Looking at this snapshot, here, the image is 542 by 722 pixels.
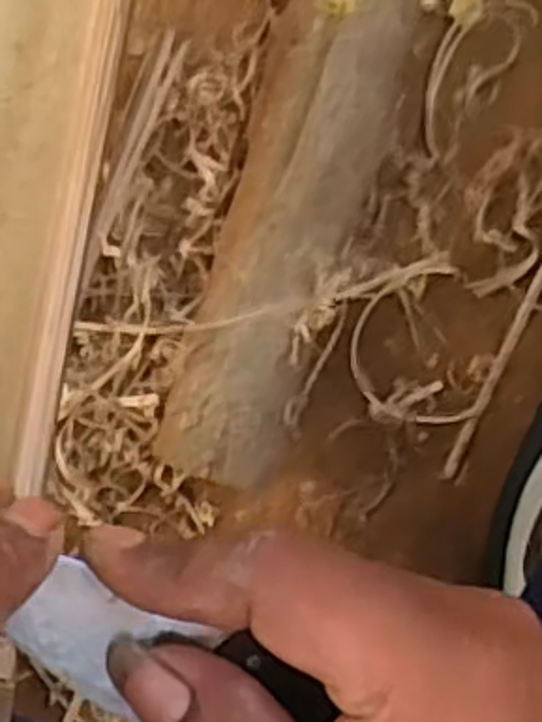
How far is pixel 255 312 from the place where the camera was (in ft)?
2.055

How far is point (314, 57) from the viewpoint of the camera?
2.125ft

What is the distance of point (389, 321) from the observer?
70.3 cm

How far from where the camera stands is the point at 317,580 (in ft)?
0.664

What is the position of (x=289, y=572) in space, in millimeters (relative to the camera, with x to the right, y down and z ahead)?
(4, 40, 203)

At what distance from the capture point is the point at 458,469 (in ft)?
2.319

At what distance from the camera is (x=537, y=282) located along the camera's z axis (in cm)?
74.0

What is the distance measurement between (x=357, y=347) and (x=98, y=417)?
0.544 feet

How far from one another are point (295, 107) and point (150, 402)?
18.5cm

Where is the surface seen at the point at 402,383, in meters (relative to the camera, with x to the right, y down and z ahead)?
(0.081, 0.016, 0.701)

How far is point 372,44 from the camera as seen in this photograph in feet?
2.124

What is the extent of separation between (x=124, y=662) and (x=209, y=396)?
40.0 centimetres

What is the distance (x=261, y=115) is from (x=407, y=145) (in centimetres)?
10.5

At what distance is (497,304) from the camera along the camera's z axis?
28.72 inches

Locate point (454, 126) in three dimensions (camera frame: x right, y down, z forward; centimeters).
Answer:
(11.3, -14.3, 72.7)

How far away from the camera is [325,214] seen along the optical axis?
0.640m
